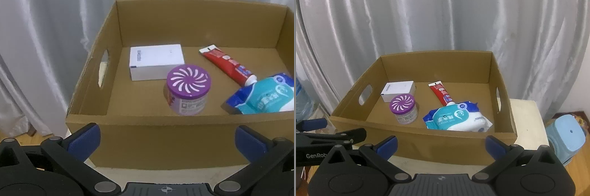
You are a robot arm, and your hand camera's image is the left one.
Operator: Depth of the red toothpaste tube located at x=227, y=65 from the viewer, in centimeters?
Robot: Maybe 34.8 cm.
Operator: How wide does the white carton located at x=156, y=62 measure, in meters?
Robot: About 0.089 m, judging by the image.
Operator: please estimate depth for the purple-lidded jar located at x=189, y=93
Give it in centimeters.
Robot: Maybe 26.0 cm.
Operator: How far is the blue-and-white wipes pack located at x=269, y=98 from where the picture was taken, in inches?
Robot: About 10.0 in from the camera.
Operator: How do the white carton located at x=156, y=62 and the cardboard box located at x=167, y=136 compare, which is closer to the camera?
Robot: The nearer one is the cardboard box.
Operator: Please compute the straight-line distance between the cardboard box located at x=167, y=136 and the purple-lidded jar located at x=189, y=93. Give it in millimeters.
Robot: My estimate is 79 mm.
